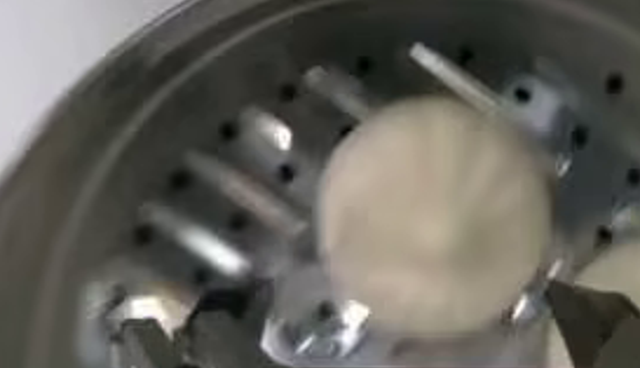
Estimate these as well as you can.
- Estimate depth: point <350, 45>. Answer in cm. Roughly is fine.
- roughly 25 cm
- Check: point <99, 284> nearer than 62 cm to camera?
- yep
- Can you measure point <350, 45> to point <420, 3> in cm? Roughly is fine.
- roughly 3 cm
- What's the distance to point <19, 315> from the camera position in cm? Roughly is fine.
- roughly 24 cm
